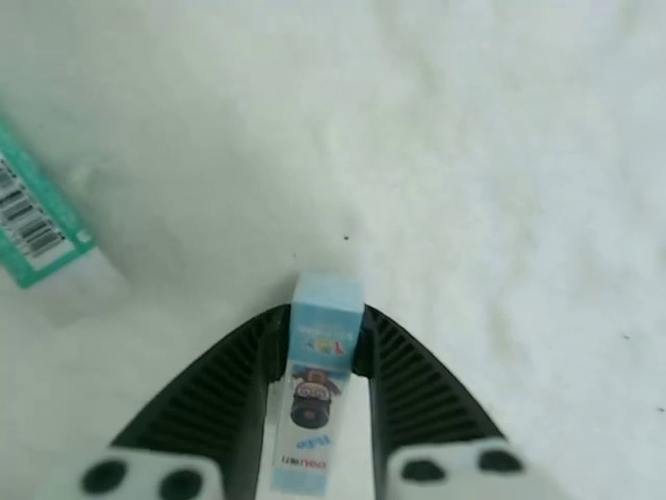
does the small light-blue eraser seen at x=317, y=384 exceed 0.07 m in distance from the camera Yep
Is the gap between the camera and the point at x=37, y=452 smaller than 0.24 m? Yep
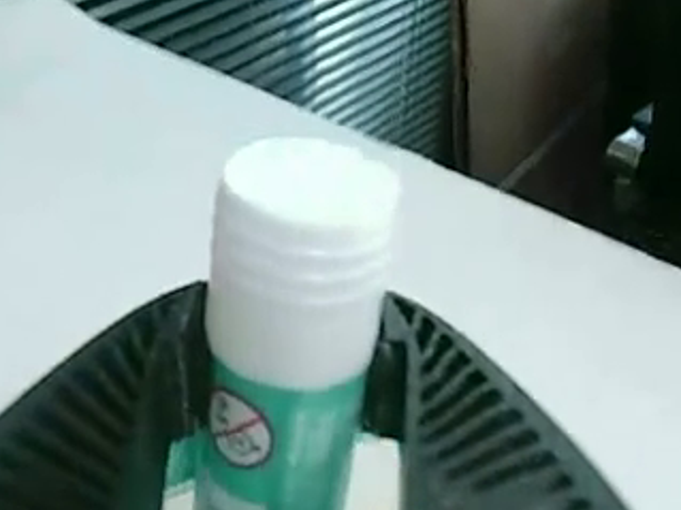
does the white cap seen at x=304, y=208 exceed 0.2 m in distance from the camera Nope
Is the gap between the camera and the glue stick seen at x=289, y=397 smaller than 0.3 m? Yep
